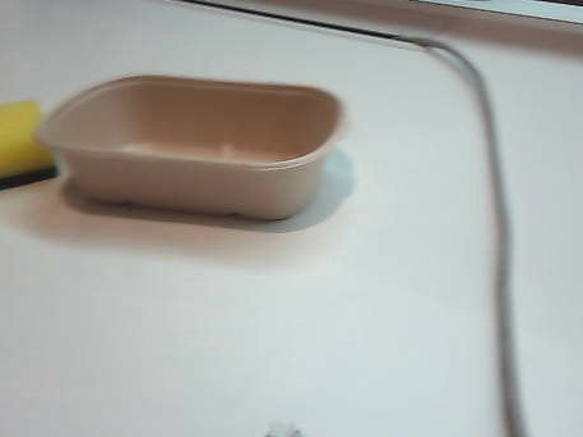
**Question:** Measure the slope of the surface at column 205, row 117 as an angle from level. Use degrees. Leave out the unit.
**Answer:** 70

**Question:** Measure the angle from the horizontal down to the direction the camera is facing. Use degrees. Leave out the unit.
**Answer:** 36

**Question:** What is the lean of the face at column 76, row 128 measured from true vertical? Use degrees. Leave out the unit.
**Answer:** 18

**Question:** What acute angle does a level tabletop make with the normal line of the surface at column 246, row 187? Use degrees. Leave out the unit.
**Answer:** 17

